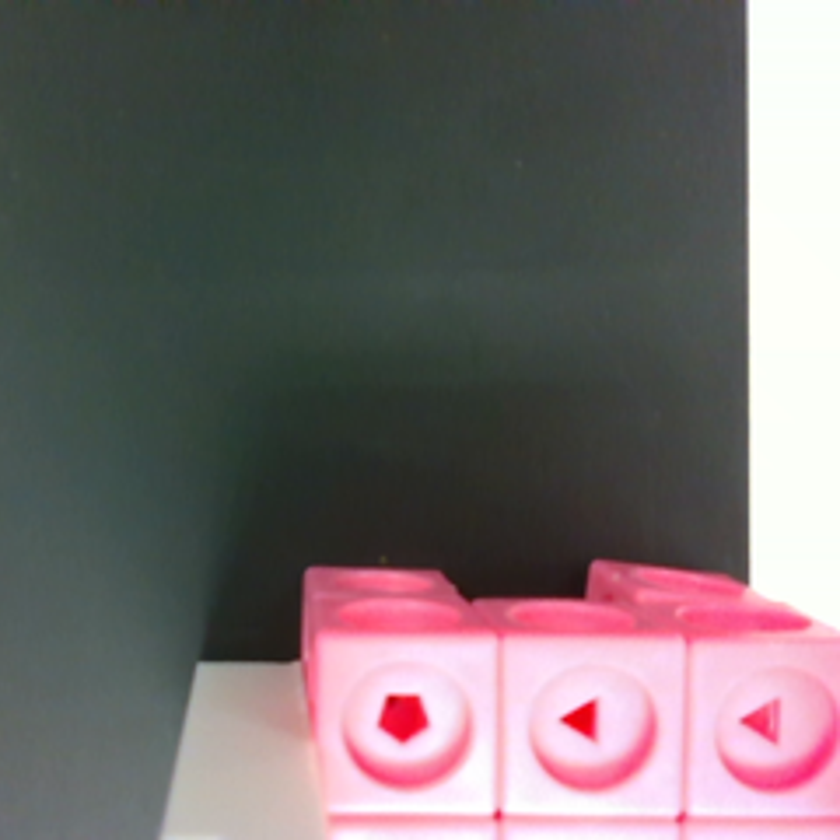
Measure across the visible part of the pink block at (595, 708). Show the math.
Real size ~ 1.9 cm
Endpoints: (502, 708), (680, 708)
Size in pixels = 680 - 502 = 178 px
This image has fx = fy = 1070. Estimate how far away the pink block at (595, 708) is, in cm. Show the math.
Distance from the camera = focal length * real size / size in pixels = 1070 * 1.9 / 178 = 11.4 cm
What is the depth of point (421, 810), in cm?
11.2
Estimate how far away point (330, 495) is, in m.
0.152
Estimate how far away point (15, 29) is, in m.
0.149
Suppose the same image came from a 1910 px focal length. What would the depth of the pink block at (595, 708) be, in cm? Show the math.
Distance from the camera = focal length * real size / size in pixels = 1910 * 1.9 / 178 = 20.4 cm
